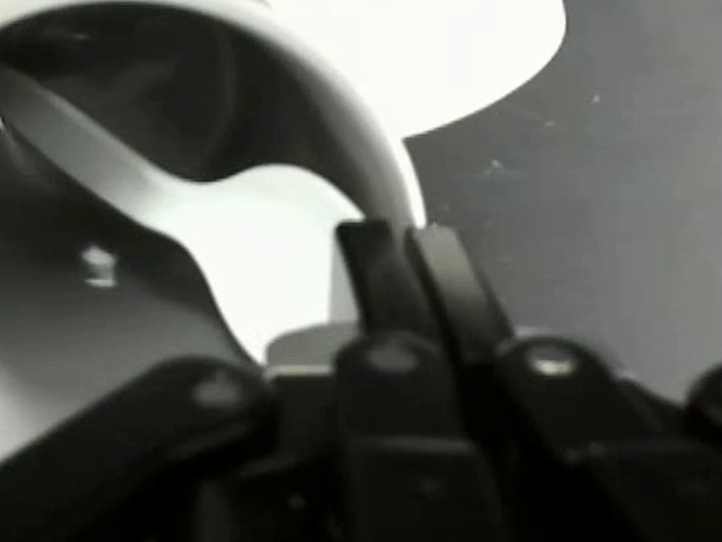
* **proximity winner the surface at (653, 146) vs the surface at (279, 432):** the surface at (279, 432)
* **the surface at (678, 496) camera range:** 10 cm
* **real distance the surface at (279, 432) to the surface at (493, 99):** 19 cm
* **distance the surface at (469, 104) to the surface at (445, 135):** 1 cm
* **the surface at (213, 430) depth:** 12 cm
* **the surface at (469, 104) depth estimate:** 30 cm
